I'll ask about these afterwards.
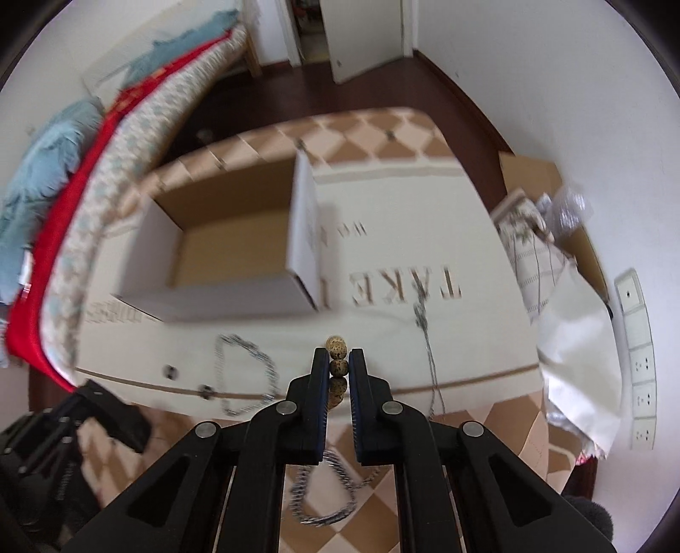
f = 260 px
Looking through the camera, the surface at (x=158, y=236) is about 23.4 cm away.
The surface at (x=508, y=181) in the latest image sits 52.7 cm from the camera.
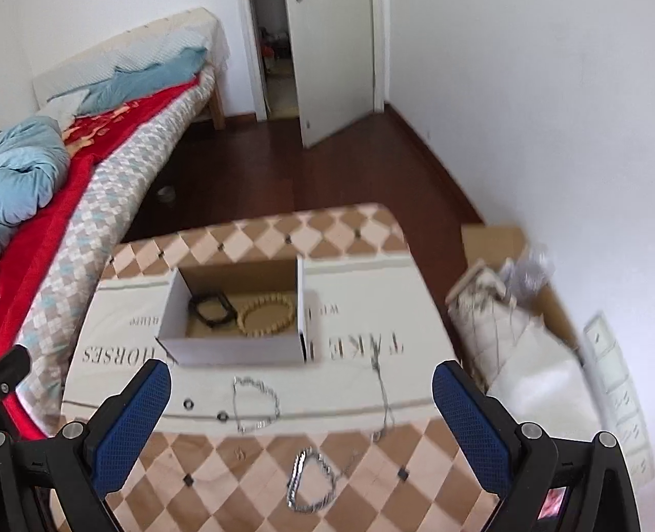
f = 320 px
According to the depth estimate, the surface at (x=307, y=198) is 139.6 cm from the camera.
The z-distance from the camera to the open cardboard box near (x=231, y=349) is 35.0 cm.
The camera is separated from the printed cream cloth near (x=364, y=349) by 39.7 cm.
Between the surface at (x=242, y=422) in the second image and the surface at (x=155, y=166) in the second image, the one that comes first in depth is the surface at (x=242, y=422) in the second image.
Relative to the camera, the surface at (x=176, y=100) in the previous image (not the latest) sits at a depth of 56.5 cm.
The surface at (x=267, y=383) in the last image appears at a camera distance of 36.5 cm.
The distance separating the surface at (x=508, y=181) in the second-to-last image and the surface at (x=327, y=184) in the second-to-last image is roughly 53.9 cm.
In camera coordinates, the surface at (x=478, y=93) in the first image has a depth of 83.6 cm.
